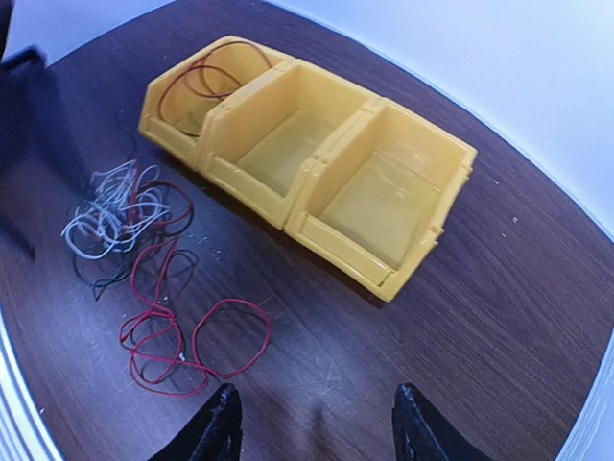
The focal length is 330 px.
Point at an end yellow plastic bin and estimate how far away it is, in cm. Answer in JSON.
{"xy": [371, 206], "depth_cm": 35.6}
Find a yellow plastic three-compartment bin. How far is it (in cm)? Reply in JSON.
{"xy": [393, 158], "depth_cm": 38.2}
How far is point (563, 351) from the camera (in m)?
0.281
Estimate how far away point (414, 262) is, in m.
0.261
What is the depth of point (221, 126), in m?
0.314
